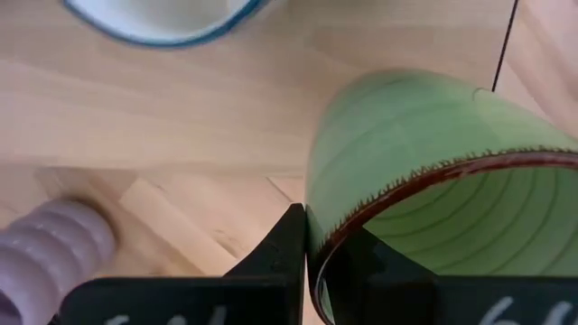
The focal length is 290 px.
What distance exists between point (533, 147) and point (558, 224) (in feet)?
0.222

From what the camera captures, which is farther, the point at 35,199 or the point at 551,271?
the point at 35,199

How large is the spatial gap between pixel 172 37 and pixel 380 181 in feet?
0.615

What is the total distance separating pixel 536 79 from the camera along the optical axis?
221mm

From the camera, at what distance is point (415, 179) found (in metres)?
0.074

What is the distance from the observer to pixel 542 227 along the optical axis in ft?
0.390

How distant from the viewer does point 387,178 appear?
3.12 inches

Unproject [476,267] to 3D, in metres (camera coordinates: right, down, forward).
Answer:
(0.084, 0.046, 0.128)

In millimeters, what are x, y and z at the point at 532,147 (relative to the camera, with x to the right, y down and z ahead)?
(62, -4, 73)

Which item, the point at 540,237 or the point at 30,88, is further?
the point at 30,88

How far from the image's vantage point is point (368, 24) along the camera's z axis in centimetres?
19.3

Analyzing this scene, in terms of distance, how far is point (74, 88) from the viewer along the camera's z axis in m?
0.223

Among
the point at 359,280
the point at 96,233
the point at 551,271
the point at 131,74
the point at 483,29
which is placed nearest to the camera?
the point at 359,280

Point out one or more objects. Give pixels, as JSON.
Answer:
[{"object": "green mug", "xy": [433, 181]}]

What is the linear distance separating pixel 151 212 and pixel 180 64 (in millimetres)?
169

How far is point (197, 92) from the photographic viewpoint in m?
0.217

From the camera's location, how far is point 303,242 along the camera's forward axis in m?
0.075
